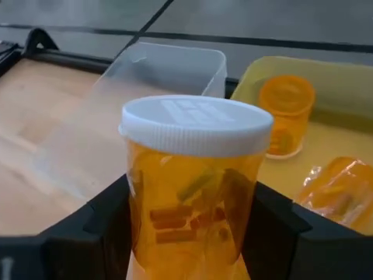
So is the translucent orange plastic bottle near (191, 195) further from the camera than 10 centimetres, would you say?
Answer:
No.
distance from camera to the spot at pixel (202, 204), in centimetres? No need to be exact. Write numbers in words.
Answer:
Seven centimetres.
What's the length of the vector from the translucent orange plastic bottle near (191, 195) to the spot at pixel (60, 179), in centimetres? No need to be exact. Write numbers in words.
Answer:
Twenty-seven centimetres.
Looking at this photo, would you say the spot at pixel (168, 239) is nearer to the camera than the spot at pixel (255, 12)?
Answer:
Yes.
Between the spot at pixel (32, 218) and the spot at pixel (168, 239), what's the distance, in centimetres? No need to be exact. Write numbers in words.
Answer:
Twenty-six centimetres.
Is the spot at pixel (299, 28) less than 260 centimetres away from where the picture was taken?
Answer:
Yes.
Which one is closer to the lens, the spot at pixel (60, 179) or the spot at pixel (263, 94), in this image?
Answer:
The spot at pixel (263, 94).
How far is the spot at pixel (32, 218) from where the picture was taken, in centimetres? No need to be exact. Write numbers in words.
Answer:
Twenty-six centimetres.
